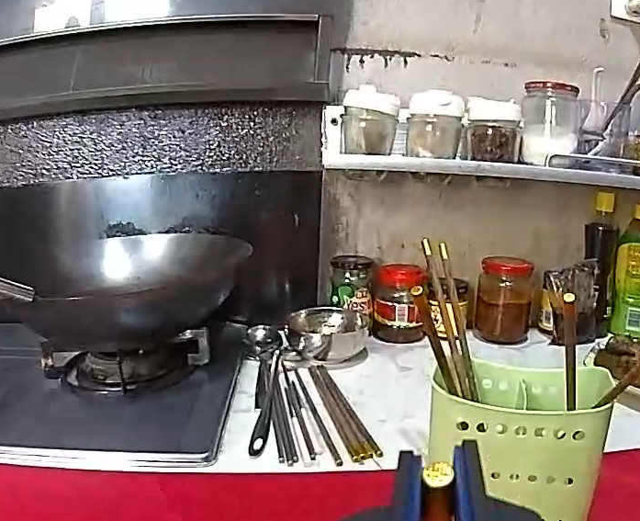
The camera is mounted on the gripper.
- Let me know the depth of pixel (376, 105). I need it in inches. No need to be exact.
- 30 in
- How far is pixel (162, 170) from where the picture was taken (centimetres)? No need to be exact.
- 88 cm
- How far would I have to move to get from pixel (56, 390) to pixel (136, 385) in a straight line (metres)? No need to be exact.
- 0.11 m
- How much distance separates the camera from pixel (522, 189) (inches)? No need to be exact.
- 35 in
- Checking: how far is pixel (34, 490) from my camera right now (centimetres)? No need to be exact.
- 46 cm
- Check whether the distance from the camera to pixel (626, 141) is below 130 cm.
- yep
